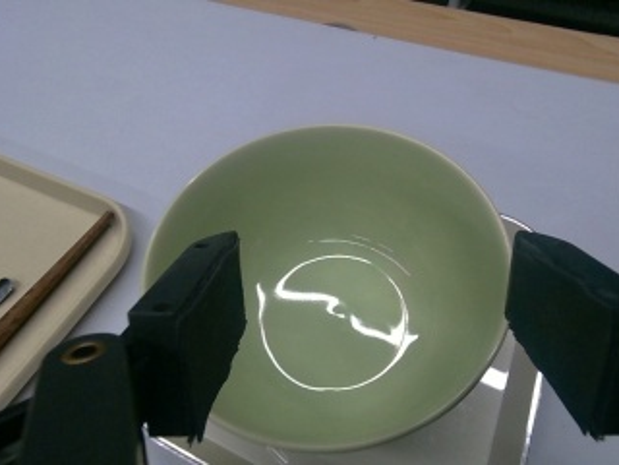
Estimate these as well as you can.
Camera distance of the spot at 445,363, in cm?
Looks like 14.7 cm.
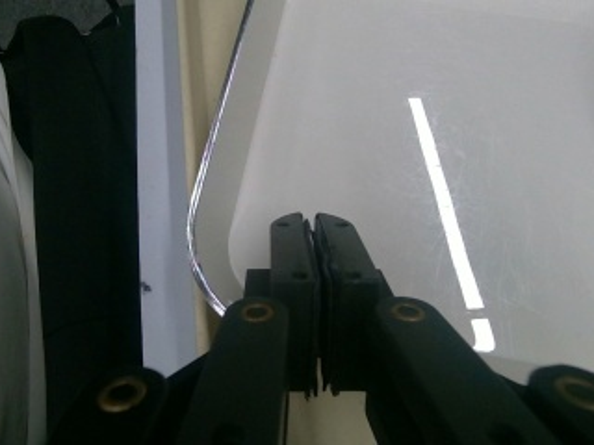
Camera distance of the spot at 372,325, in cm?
Looks like 7.1 cm.
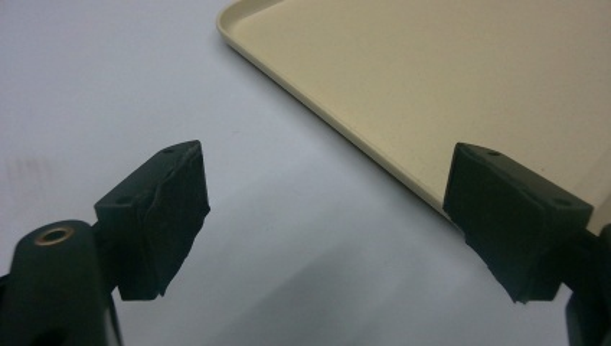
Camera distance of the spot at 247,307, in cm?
Looks like 12.7 cm.
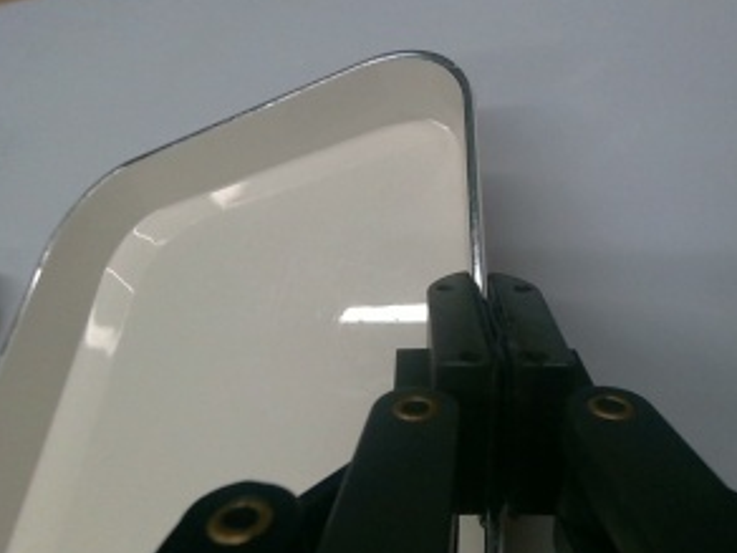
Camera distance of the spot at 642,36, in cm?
Looks like 16.3 cm.
